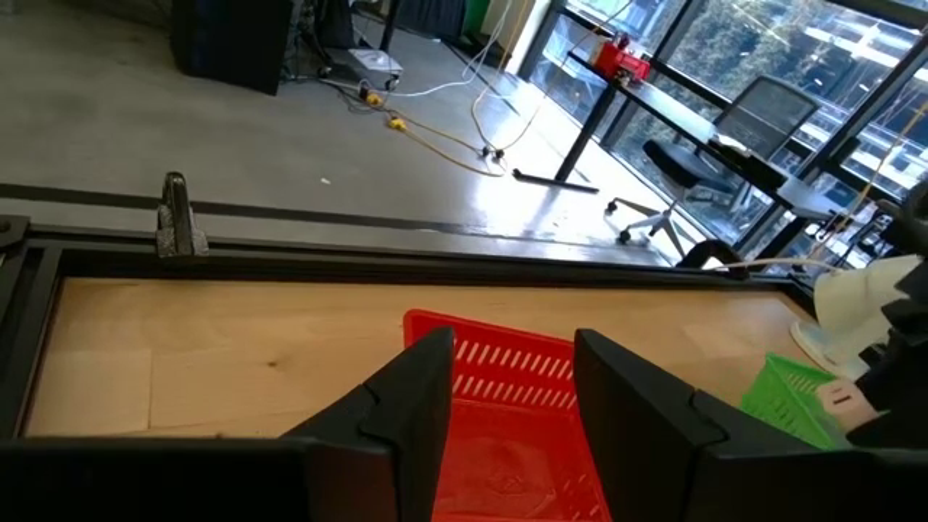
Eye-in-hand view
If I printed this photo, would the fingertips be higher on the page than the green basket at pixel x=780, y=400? Yes.
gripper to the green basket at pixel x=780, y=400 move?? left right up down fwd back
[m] 0.238 meters to the right, 0.172 meters down, 0.216 meters forward.
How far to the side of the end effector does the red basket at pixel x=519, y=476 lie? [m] 0.019 meters to the right.
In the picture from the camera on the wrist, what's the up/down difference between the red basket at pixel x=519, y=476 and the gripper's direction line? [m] 0.151 meters down.
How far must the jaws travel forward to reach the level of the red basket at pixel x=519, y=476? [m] 0.116 meters.
